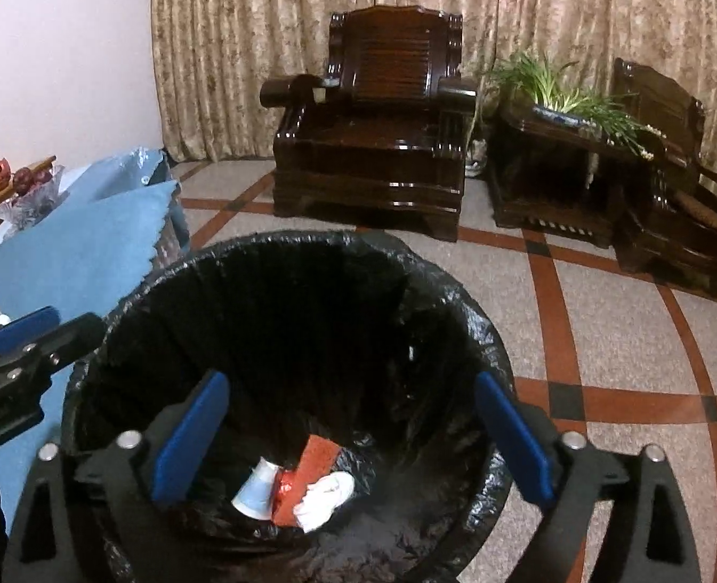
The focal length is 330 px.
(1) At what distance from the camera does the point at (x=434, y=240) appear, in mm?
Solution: 1258
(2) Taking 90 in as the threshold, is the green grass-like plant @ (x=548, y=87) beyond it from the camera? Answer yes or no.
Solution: no
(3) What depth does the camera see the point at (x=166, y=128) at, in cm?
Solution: 207.5
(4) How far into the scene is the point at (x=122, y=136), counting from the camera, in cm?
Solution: 171.3
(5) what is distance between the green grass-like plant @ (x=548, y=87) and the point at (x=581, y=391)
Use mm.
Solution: 1200
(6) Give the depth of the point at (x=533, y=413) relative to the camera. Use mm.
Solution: 81
